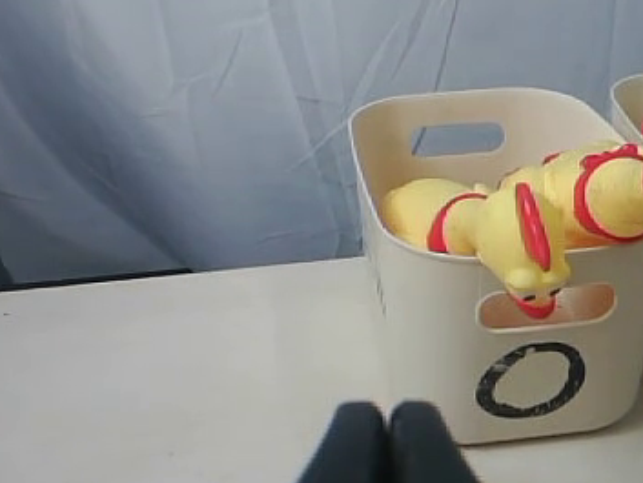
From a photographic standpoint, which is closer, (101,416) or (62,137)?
(101,416)

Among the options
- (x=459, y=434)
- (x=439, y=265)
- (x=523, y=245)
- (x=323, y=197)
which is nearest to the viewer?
(x=523, y=245)

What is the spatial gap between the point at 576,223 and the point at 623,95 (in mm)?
274

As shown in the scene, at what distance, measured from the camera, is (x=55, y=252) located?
3.483 ft

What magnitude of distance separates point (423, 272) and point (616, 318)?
0.381 feet

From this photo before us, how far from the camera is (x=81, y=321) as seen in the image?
69.7cm

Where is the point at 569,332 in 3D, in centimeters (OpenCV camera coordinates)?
(14.1, 5.2, 50.2)

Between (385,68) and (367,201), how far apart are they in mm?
316

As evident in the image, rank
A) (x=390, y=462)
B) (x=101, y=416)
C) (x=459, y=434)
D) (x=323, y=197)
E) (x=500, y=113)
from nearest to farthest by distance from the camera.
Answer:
(x=390, y=462) < (x=459, y=434) < (x=101, y=416) < (x=500, y=113) < (x=323, y=197)

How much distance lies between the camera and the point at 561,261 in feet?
1.182

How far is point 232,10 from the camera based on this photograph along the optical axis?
80.2cm

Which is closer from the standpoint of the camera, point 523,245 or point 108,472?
point 523,245

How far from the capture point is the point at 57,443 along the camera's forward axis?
579mm

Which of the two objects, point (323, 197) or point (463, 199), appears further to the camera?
point (323, 197)

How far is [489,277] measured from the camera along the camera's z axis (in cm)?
47.2

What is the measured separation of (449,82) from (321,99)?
0.121 metres

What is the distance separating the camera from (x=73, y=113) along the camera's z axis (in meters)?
0.904

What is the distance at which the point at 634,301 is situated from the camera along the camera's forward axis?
0.496m

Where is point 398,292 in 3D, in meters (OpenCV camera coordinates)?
(0.044, 0.030, 0.516)

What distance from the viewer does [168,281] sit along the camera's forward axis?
740 mm

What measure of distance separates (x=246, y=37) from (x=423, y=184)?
31.1 cm

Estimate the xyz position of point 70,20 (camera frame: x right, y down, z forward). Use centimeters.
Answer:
(-22.5, -19.9, 82.5)

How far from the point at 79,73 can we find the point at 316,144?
23.1 centimetres
